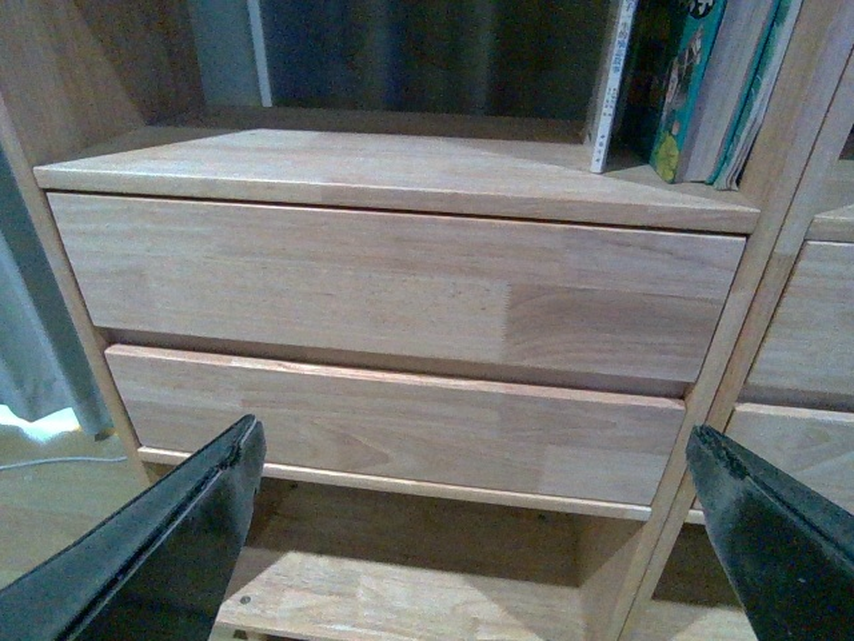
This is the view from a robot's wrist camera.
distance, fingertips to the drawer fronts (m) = 0.33
